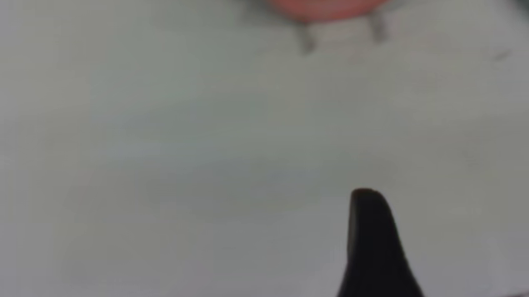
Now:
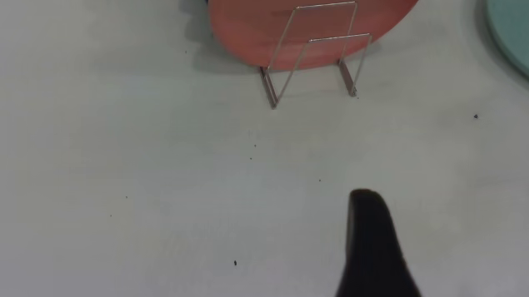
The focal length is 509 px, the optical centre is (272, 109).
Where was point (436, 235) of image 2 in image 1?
[463, 153]
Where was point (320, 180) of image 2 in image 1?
[354, 110]
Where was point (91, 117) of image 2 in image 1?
[154, 62]
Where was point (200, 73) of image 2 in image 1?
[245, 26]
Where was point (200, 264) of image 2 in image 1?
[249, 176]
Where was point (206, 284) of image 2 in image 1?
[255, 191]
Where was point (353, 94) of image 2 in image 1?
[382, 42]
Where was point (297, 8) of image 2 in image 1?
out of view
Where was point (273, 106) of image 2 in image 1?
[309, 54]
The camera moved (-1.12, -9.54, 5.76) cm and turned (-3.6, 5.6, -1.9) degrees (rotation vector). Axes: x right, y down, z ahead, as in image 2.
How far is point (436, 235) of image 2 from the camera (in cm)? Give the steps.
Match in image 1: (463, 153)
Lens distortion: small
With the camera's turn undone = (463, 153) rotated by (3.6, -5.6, 1.9) degrees = (407, 125)
Disparity in y = 125 - 235 = -110 px
Pixels from centre = 125 - 109 = 16 px
Depth = (focal length * move down - pixels from centre * move ahead) / disparity = (509 * (-9.54) - 16 * 5.76) / (-110) = (-4855.86 - 92.16) / (-110) = -4948.02 / (-110) = 45.0 cm
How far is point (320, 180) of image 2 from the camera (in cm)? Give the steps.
Match in image 1: (354, 110)
Lens distortion: small
With the camera's turn undone = (354, 110) rotated by (3.6, -5.6, 1.9) degrees = (304, 80)
Disparity in y = 80 - 180 = -100 px
Pixels from centre = 80 - 109 = -29 px
Depth = (focal length * move down - pixels from centre * move ahead) / disparity = (509 * (-9.54) - (-29) * 5.76) / (-100) = (-4855.86 - (-167.04)) / (-100) = -4688.82 / (-100) = 46.9 cm
